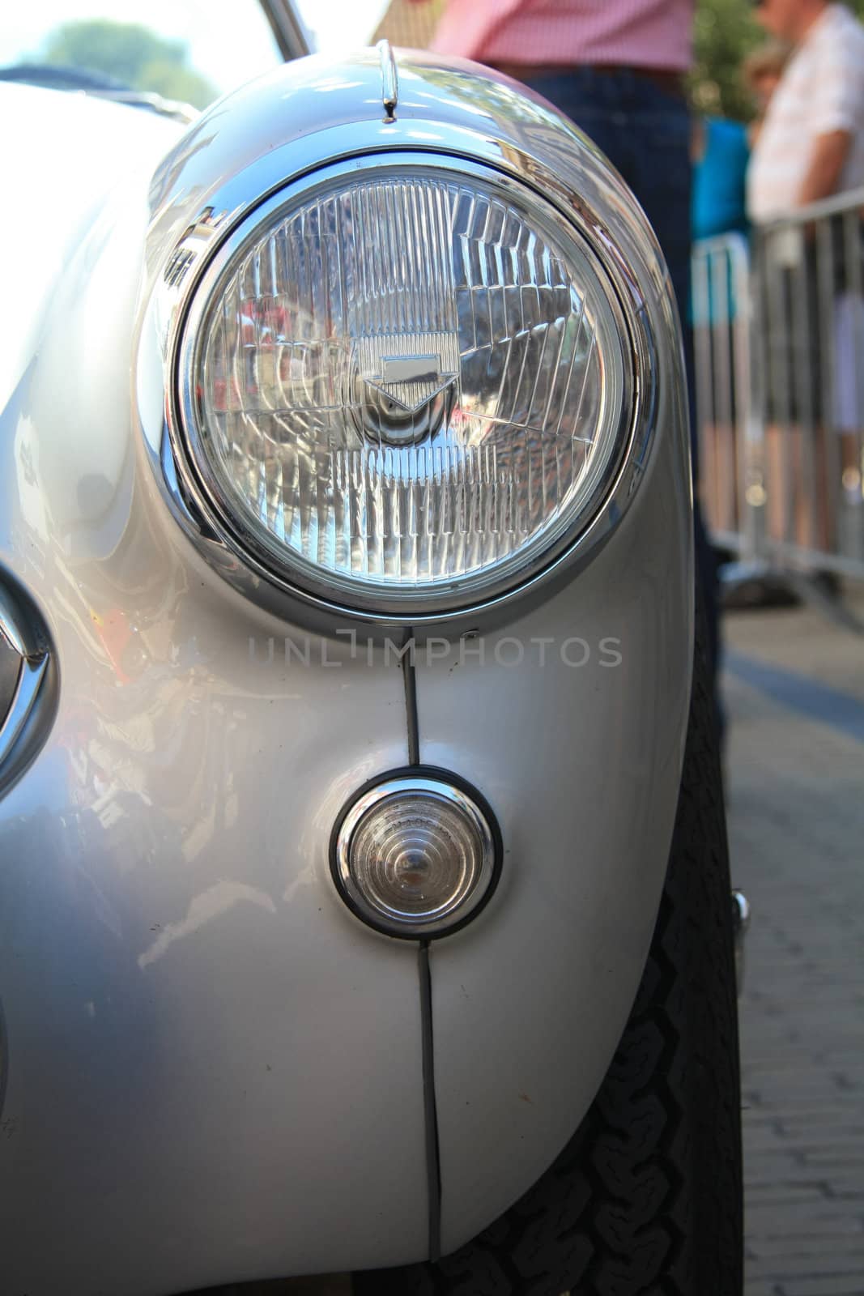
Input: Guess how far the teal top seen at <719, 213> is from the lens. Round it.
Output: 4.9 meters
Input: Tell me the distance between the teal top seen at <719, 213> and point <126, 554>. Round it.
Output: 3.5 meters
Input: distance camera the blue jeans seen at <662, 198>
Round it.
Output: 2.9 meters
Input: Please verify whether the lens is less than 1 meter from point <126, 554>. Return a boolean.
Output: false
Input: Range to point <435, 300>? Round it.
Output: 1.7 meters
